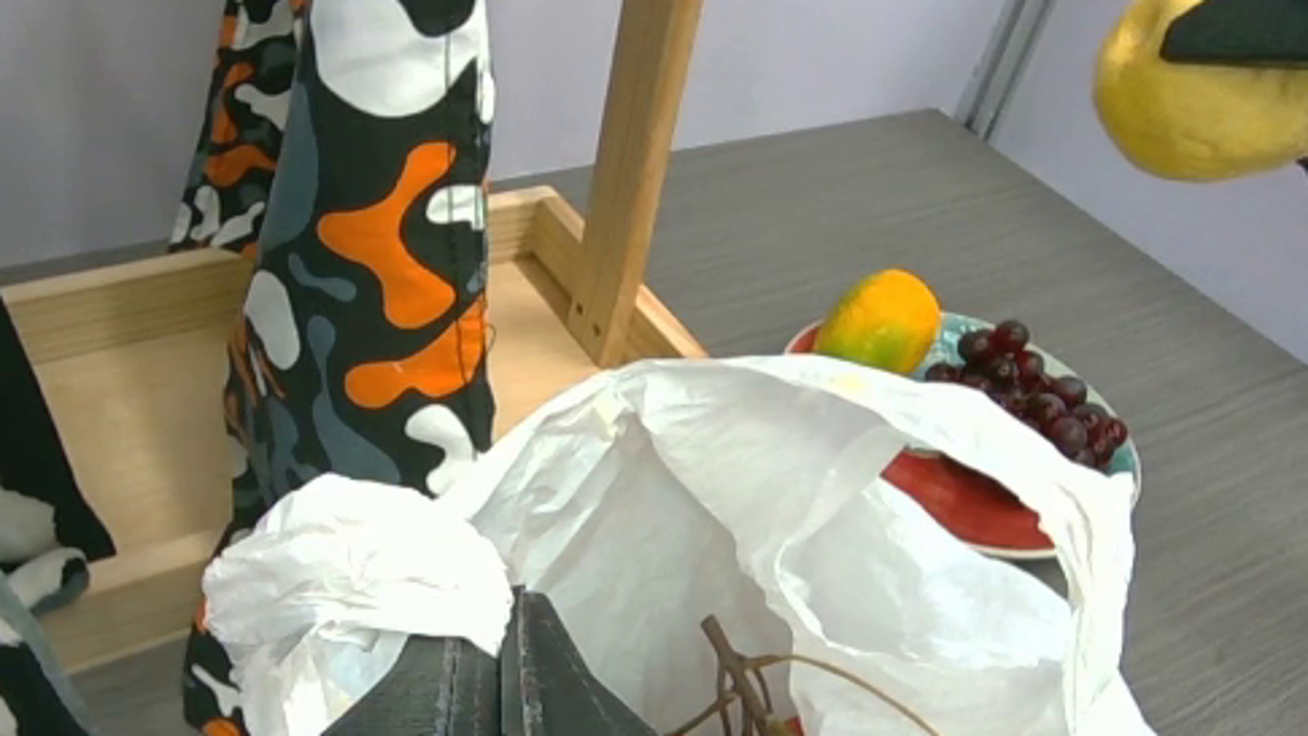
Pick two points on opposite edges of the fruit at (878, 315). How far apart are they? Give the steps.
Physical size ~ 6.1 cm
Opposite edges: (838, 305), (937, 332)
Apparent size = sqrt((937 - 838)**2 + (332 - 305)**2) = 103 px
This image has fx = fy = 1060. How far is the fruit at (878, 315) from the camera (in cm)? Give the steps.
Distance from the camera = focal length * physical size / apparent size = 1060 * 6.1 / 103 = 62.8 cm
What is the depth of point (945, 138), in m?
0.945
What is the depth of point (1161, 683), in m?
0.540
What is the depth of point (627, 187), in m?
0.579
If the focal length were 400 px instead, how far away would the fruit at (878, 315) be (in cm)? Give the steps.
Distance from the camera = focal length * physical size / apparent size = 400 * 6.1 / 103 = 23.7 cm
